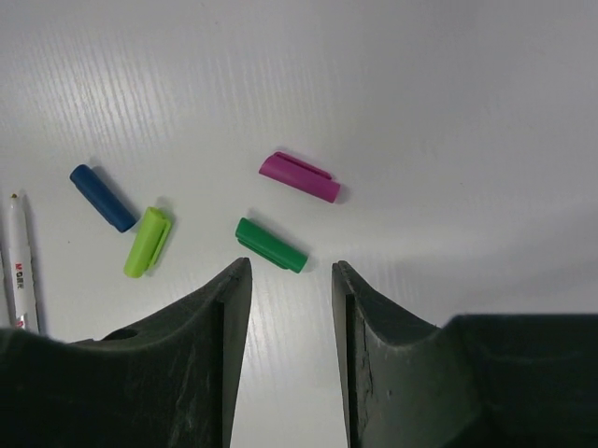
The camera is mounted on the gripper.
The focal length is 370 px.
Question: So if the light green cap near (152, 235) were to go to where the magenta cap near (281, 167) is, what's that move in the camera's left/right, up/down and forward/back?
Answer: Right 72 mm, up 35 mm and back 13 mm

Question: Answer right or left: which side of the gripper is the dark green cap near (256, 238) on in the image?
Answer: Left

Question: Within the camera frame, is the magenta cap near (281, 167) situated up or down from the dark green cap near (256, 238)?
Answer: Up

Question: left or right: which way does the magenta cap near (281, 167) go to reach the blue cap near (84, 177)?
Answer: Left

